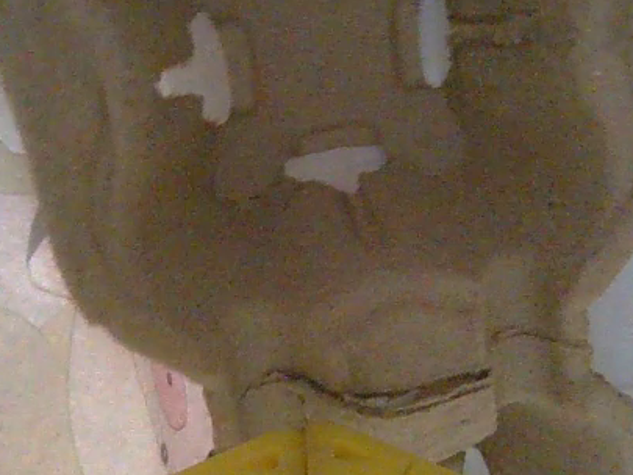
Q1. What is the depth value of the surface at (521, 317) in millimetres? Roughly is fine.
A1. 114 millimeters

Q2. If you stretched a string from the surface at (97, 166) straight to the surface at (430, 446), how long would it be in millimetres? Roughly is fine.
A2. 77 millimeters

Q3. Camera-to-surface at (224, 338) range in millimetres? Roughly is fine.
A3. 113 millimeters

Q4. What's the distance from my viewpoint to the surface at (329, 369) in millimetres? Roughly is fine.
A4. 109 millimeters

